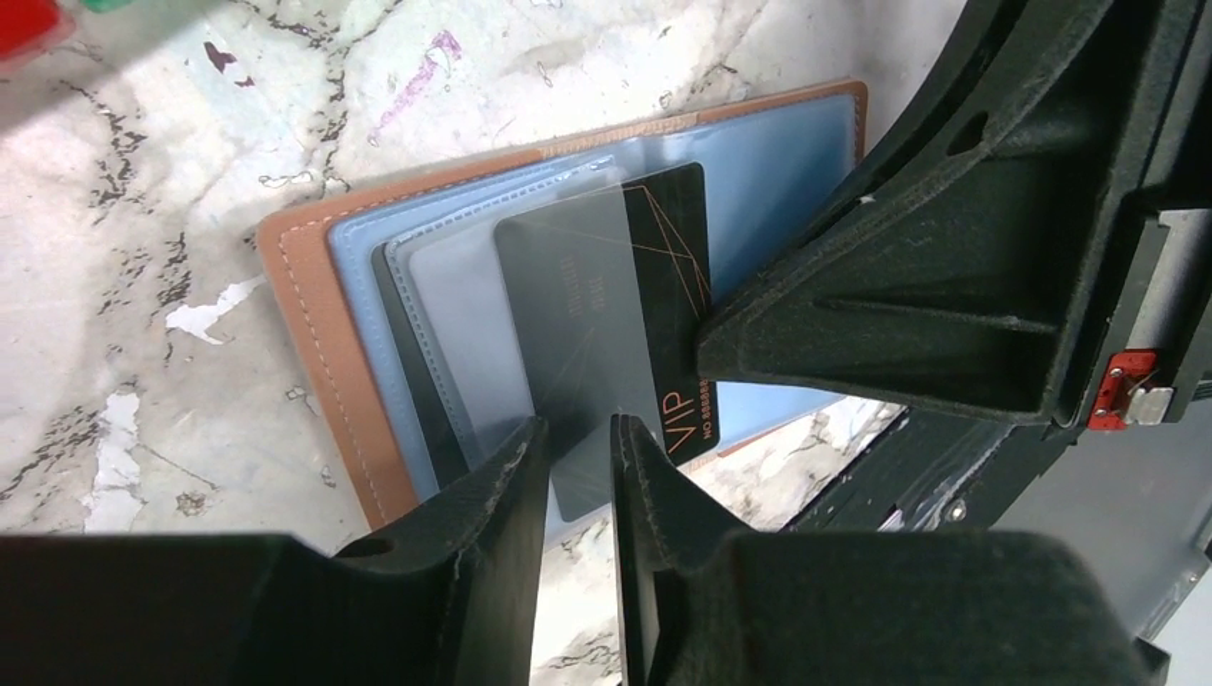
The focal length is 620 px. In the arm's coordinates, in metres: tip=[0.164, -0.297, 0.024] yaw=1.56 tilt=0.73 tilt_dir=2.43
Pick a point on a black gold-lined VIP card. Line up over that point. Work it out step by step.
Black gold-lined VIP card: pixel (603, 253)
Going straight down, the gripper lands at: (569, 418)
Gap right in the image ≈ 0.010 m
Gap up in the image ≈ 0.041 m
Image right, in the arm's axes = (cos(yaw), sin(yaw)) = (cos(1.56), sin(1.56)) = (0.011, 1.000)
Image up, in the arm's axes = (-sin(yaw), cos(yaw)) = (-1.000, 0.011)
Move = gap right * image right + gap up * image up = 0.010 * (0.011, 1.000) + 0.041 * (-1.000, 0.011) = (-0.041, 0.010) m
Goal = tip + move = (0.164, -0.297) + (-0.041, 0.010) = (0.123, -0.287) m
Length of the move = sqrt((-0.041)^2 + 0.010^2) = 0.042 m
Lined up to begin with (within 0.02 m)? 0.042 >= 0.02, so no
